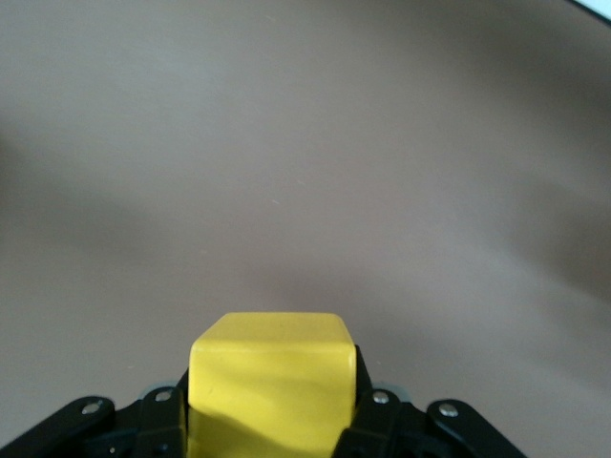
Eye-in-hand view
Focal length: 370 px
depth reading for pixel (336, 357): 10.8 centimetres
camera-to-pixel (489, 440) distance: 9.4 centimetres
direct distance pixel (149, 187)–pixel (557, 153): 44.6 centimetres
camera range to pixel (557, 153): 40.6 centimetres
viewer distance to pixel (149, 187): 38.9 centimetres
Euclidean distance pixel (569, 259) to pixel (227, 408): 45.4 centimetres
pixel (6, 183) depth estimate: 38.2 centimetres
